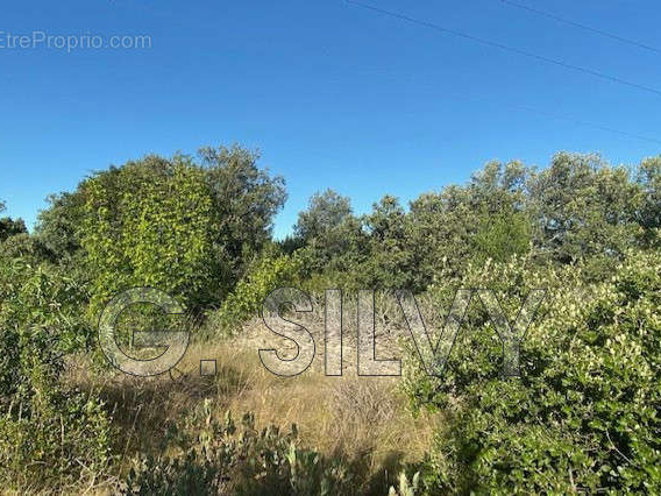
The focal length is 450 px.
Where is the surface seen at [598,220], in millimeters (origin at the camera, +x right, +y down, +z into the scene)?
(7860, -802, 13318)

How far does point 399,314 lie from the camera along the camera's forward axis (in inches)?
324

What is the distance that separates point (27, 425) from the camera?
8.28 feet

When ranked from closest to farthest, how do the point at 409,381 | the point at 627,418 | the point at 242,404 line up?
the point at 627,418, the point at 409,381, the point at 242,404

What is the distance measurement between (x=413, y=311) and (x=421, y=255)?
309cm

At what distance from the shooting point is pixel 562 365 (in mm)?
2390

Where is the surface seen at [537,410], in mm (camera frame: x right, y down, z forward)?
(1116, 879, 2450)

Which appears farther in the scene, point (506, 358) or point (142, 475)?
point (506, 358)

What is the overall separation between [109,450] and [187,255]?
425 cm

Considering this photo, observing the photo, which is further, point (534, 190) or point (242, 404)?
point (534, 190)

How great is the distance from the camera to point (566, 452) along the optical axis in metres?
2.18

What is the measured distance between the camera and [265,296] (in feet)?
26.6

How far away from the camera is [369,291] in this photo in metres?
9.86

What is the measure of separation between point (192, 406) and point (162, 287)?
10.3 ft

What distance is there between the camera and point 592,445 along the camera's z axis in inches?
87.5

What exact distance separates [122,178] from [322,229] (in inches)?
302

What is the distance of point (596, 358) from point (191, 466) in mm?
2041

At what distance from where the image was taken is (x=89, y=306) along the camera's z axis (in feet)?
18.6

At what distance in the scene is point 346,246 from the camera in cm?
1253

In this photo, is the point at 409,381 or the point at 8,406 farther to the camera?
the point at 409,381

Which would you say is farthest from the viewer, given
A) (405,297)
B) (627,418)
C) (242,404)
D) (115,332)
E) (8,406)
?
(405,297)

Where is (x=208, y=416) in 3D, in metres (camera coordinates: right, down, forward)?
(-0.73, 1.00, 2.66)

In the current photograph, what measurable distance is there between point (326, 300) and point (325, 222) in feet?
38.3
